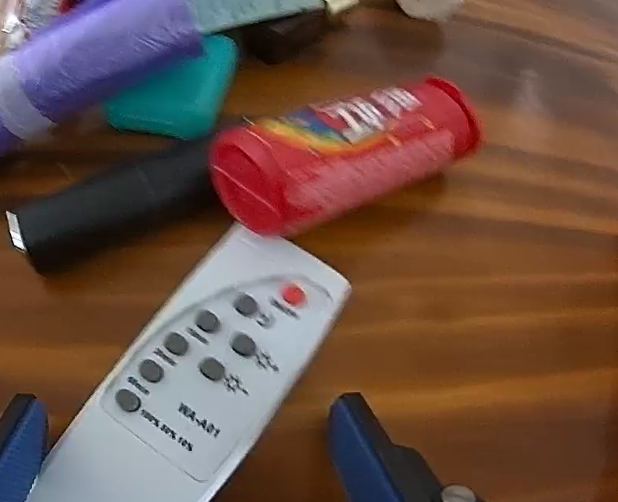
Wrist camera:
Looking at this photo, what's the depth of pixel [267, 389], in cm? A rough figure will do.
12

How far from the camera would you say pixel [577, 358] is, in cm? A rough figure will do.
15

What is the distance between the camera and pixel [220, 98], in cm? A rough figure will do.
16

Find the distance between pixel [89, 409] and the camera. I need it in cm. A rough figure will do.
10

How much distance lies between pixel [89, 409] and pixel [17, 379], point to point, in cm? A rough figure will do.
3

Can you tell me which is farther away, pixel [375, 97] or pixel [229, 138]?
pixel [375, 97]

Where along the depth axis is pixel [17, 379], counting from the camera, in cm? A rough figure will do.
12

